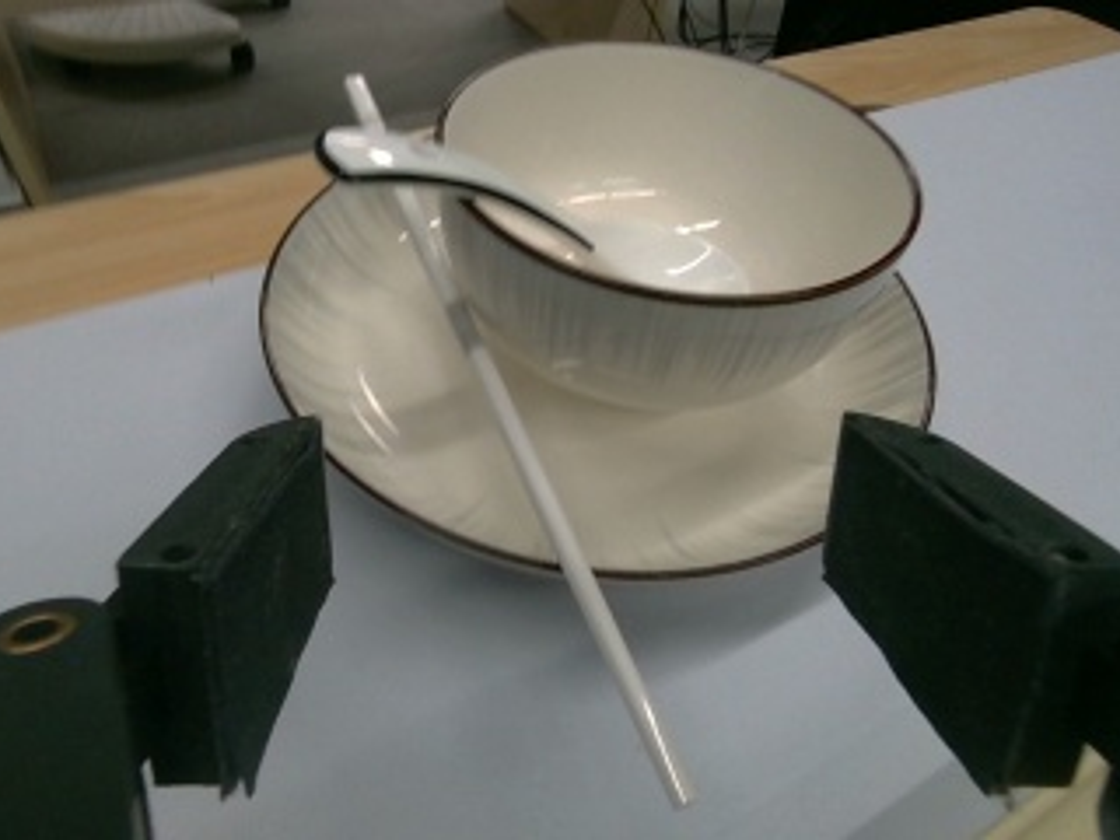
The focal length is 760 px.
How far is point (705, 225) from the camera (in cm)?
22.6
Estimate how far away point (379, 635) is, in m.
0.174
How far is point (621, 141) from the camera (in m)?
0.221
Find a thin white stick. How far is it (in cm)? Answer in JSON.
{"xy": [596, 624], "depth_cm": 14.2}
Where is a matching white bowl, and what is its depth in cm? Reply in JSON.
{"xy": [736, 187], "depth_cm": 22.1}
